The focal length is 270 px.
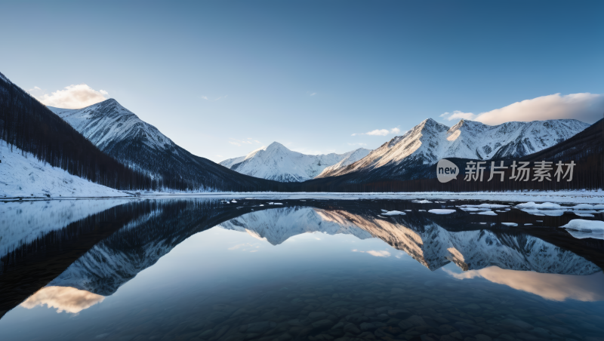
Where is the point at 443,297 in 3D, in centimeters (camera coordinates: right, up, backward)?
(568, -511, -1084)

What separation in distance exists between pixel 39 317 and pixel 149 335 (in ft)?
14.4

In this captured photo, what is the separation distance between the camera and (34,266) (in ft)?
47.6

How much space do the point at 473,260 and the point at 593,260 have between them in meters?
6.61

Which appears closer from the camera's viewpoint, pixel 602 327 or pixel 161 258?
pixel 602 327

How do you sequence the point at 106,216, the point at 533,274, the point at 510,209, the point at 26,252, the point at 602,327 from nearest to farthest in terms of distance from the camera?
the point at 602,327
the point at 533,274
the point at 26,252
the point at 106,216
the point at 510,209

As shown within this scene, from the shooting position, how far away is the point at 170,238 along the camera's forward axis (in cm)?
2464

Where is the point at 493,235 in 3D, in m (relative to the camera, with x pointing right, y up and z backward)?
(17.63, -5.95, -24.88)

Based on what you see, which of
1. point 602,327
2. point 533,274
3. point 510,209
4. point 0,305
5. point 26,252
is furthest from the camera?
point 510,209

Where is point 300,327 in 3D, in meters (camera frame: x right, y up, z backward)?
(-0.06, -4.84, -8.30)

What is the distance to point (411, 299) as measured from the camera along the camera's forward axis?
10.6 meters

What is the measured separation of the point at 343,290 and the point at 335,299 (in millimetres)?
1080

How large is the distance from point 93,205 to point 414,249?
72.1m

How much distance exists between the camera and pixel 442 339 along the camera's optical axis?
7.53m

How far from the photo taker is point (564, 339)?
24.6 feet

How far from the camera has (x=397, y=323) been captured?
27.9 feet

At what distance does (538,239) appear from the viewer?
22578 mm

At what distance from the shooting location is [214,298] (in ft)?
35.9

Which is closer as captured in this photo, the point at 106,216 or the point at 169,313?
the point at 169,313

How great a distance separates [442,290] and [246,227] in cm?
2549

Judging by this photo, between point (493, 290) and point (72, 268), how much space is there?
20585 mm

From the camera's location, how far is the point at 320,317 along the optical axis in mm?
9039

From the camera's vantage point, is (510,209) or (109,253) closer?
(109,253)
